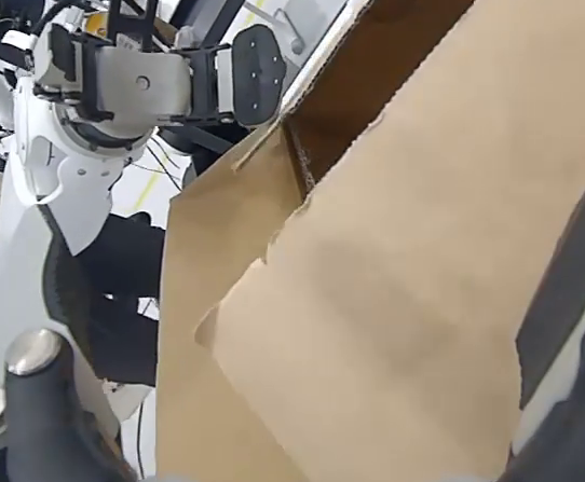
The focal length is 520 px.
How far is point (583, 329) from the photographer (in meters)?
0.075

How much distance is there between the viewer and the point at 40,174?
0.434m

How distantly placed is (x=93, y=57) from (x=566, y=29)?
24.9 cm

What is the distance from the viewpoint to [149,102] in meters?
0.312

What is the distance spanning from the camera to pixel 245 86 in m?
0.295

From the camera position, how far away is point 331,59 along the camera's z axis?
349 mm

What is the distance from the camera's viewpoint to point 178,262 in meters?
0.360

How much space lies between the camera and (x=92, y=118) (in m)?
0.295

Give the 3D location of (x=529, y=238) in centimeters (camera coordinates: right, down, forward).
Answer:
(6.6, 0.2, 14.2)

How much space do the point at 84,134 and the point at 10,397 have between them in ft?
1.052

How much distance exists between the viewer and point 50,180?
1.438 feet

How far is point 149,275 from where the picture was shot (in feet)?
3.823

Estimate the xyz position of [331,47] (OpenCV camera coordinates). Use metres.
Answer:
(0.022, -0.112, 0.308)

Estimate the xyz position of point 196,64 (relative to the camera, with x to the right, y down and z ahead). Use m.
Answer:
(-0.060, -0.103, 0.314)

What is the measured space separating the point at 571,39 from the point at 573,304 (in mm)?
83
